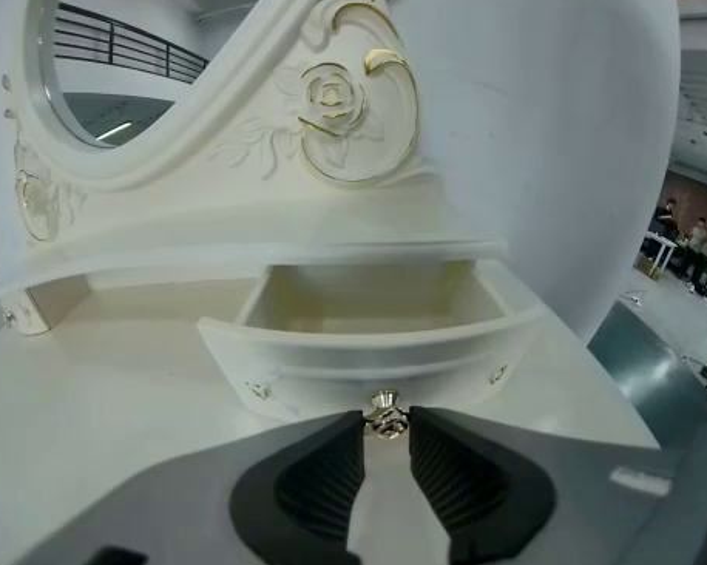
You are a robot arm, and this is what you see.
pixel 530,369 range from camera - 6.0 in.
depth at pixel 473,297 - 5.9 in.
depth diff pixel 385,290 - pixel 297,431 - 3.7 in.
pixel 395,156 camera range - 8.9 in.
pixel 192,216 depth (from camera) - 9.1 in.
pixel 365,519 camera range - 3.3 in.
pixel 473,297 to pixel 297,431 dist - 5.4 in.
